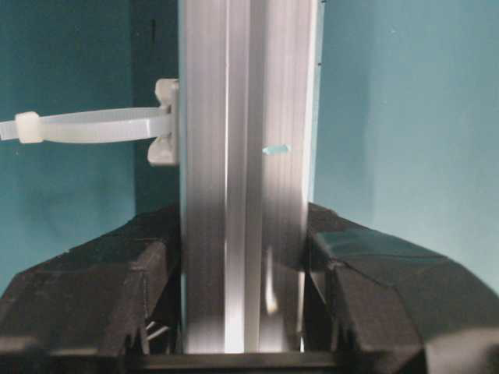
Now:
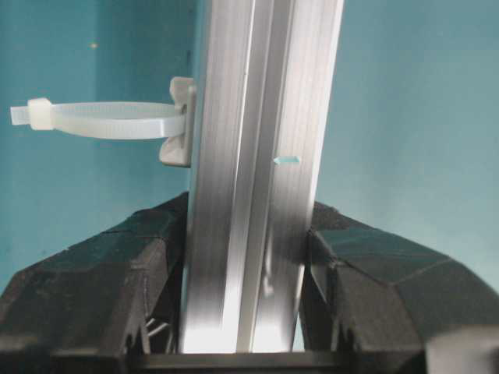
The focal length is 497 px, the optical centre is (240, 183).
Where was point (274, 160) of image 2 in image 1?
moved
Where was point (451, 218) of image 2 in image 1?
out of view
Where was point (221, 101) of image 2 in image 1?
moved
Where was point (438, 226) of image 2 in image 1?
out of view
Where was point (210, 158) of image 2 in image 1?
moved
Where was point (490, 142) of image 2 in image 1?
out of view
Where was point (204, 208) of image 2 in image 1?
moved
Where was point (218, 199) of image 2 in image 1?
moved
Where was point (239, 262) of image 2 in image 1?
moved
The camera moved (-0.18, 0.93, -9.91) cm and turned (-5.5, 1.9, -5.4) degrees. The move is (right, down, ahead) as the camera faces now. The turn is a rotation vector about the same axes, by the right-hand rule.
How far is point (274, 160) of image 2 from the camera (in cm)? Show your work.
Match in image 1: it moved, so can't triangulate
Depth by eye: about 11.1 cm
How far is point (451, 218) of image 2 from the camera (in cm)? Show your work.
Match in image 1: out of view, so can't triangulate
Depth by eye: about 27.2 cm
